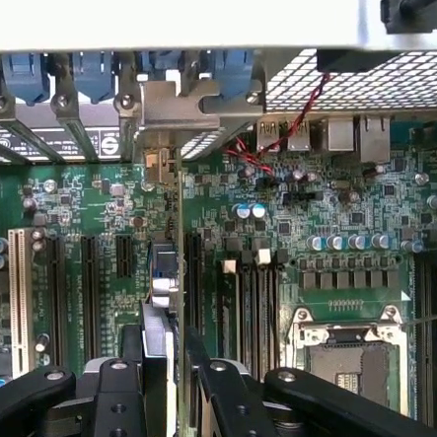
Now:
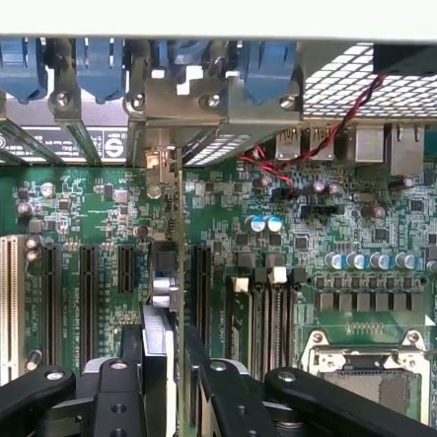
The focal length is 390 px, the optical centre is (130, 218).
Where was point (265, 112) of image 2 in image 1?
[234, 107]
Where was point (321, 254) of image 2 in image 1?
[303, 238]
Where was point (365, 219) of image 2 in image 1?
[342, 204]
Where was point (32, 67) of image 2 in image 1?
[37, 75]
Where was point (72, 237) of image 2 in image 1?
[73, 228]
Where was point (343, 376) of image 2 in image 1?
[327, 349]
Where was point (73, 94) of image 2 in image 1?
[71, 96]
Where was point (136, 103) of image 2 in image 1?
[125, 102]
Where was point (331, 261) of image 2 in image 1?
[312, 243]
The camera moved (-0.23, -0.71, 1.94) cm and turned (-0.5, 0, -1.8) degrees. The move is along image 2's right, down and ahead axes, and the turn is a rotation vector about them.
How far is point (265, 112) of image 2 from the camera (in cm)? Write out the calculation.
In image 1: (234, 107)
Lens distortion: small
With the camera's turn undone = (234, 107) rotated by (0.5, 0, 1.8) degrees = (238, 107)
Shift in x = 238 - 265 = -27 px
Pixels from centre = 238 - 130 = 108 px
Depth = (focal length · move right - pixels from centre · move ahead) / shift = (390 · (-0.23) - 108 · 1.94) / (-27) = (-89.7 - 209.52) / (-27) = -299.22 / (-27) = 11.1 cm
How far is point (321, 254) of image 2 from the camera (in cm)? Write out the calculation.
In image 1: (303, 238)
Lens distortion: small
With the camera's turn undone = (303, 238) rotated by (0.5, 0, 1.8) degrees = (302, 240)
Shift in x = 302 - 321 = -19 px
Pixels from centre = 302 - 130 = 172 px
Depth = (focal length · move right - pixels from centre · move ahead) / shift = (390 · (-0.23) - 172 · 1.94) / (-19) = (-89.7 - 333.68) / (-19) = -423.38 / (-19) = 22.3 cm
